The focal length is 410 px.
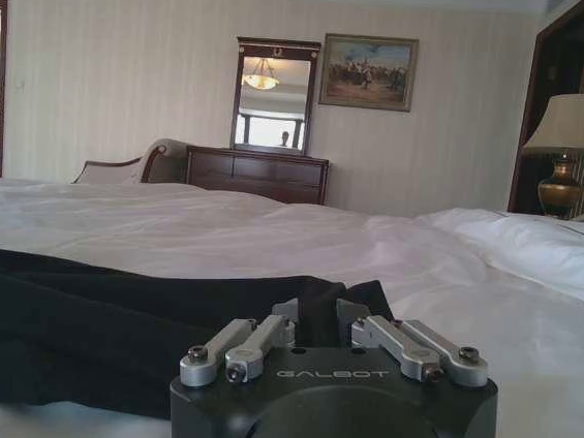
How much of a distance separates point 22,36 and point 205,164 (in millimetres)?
2415

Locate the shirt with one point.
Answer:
[109,321]

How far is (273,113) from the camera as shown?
11.958 ft

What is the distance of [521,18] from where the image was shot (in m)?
3.31

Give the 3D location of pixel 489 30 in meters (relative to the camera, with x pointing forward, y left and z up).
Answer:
(3.353, -1.662, 1.590)

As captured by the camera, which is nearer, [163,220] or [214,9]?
[163,220]

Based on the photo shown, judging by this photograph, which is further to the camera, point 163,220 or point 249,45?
point 249,45

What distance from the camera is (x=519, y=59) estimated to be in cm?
334.1

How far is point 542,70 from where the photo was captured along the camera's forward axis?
3.21 m

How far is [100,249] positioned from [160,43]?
3.79 m

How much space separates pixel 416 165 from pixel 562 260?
3026mm

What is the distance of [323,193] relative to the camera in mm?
3197

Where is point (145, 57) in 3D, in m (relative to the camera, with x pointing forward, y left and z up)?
(3.791, 1.372, 1.515)

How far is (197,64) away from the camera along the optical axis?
3.73 m

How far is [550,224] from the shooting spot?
812mm

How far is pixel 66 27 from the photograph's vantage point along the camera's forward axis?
152.27 inches

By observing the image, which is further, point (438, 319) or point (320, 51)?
point (320, 51)

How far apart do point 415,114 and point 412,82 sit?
275mm
